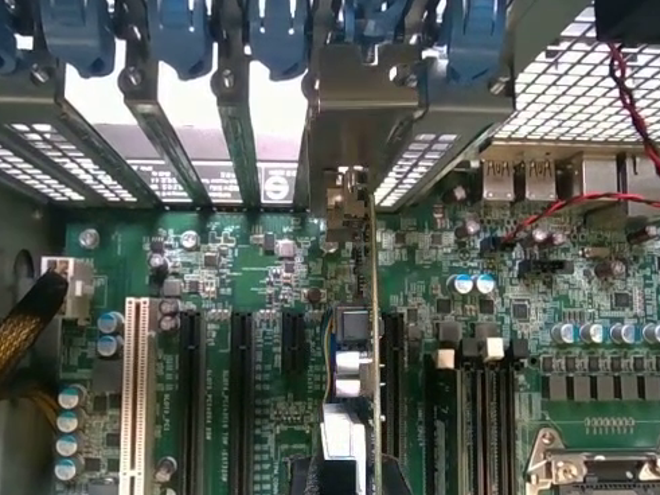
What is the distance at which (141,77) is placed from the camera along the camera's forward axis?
0.382 ft

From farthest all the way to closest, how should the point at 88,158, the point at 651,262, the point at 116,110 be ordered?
1. the point at 651,262
2. the point at 88,158
3. the point at 116,110

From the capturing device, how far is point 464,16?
0.110m

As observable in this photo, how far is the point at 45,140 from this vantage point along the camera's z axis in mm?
138

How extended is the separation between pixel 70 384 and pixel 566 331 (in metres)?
0.207

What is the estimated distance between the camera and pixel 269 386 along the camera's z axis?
0.216m

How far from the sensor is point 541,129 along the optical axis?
0.194m

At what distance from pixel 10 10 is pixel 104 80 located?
22 mm

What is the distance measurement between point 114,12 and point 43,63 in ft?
0.064

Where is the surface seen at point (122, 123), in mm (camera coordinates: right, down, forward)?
(-53, -32, 133)

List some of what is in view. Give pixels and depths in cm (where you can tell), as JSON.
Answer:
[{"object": "gpu", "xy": [375, 283]}, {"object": "yellow braided cable", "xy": [7, 349]}, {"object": "motherboard", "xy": [265, 254], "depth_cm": 22.5}]

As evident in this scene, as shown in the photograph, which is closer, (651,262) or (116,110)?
(116,110)

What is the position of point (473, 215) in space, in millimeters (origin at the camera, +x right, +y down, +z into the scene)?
(62, -14, 235)

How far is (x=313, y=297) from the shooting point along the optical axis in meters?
0.222

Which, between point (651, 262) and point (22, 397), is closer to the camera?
point (22, 397)

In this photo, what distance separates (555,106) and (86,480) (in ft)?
0.724

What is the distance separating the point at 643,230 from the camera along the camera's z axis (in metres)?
0.233

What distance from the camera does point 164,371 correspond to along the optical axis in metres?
0.212
